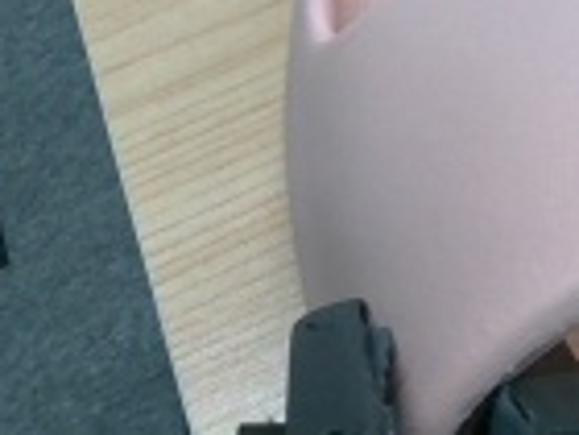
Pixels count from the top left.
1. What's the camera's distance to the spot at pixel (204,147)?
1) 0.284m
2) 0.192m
2) 0.192m
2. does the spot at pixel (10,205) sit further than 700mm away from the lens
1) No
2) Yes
2) Yes
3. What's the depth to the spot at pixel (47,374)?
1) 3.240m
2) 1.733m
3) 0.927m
3) 0.927m
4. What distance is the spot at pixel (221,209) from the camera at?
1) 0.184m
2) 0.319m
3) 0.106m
1) 0.184m
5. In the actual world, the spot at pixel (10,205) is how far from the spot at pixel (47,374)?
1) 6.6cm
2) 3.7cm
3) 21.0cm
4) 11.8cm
3) 21.0cm
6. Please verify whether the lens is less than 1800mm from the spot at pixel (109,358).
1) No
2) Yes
2) Yes
